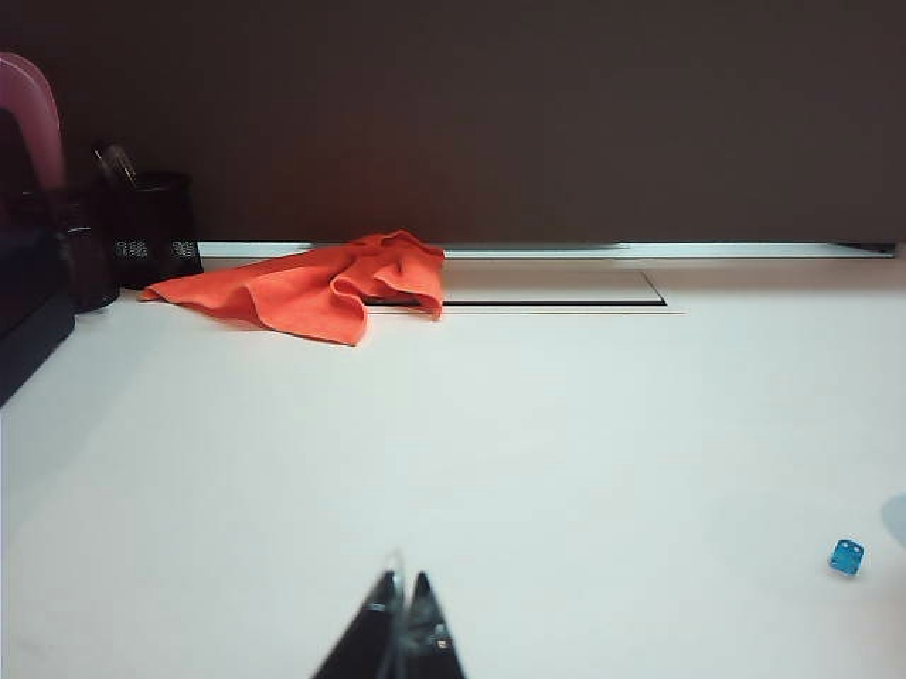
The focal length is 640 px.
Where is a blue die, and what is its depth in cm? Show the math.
Pixel: (848, 556)
Opposite edges: (839, 574), (856, 541)
Span in the image = √((856 − 839)² + (574 − 541)²) = 37 px
Actual span ≈ 1.8 cm
Depth = focal length × actual span / span in the image = 640 × 1.8 / 37 = 31.1 cm
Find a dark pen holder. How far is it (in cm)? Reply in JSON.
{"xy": [153, 228], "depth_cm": 62.6}
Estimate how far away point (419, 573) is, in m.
0.315
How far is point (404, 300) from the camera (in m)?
0.614
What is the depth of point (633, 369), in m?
0.501
